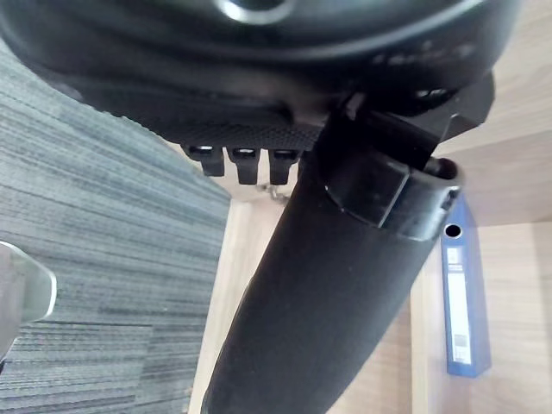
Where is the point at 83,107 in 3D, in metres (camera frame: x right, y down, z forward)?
(-0.370, -0.206, 0.467)

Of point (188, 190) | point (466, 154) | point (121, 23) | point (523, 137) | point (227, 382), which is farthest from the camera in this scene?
point (188, 190)

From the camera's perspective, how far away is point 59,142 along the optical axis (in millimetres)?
437

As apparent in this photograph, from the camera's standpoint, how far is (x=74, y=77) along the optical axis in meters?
0.047

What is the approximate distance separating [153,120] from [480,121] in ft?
0.265

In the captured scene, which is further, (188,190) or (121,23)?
(188,190)

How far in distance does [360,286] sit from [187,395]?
0.661 metres

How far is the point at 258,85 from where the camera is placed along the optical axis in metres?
0.049

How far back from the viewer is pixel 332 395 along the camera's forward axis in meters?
0.063

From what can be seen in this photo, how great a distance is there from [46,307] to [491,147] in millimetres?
697

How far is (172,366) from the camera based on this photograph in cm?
53.8

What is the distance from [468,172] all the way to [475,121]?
1.417 feet

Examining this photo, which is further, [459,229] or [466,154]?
[459,229]

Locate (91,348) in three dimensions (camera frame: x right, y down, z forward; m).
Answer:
(-0.333, 0.219, 0.439)

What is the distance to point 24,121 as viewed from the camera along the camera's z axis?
1.326ft

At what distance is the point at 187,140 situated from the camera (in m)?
0.087

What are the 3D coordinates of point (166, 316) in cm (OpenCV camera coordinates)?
(-25.2, 19.9, 53.9)

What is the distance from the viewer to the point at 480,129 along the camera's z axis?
0.327m

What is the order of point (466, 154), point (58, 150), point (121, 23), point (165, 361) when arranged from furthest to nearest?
point (165, 361) > point (58, 150) > point (466, 154) > point (121, 23)

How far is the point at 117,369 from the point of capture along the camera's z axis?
1.524 feet

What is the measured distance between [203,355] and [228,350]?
1.993ft

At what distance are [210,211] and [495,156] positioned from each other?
56.9 cm

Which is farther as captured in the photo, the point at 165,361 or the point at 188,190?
the point at 188,190
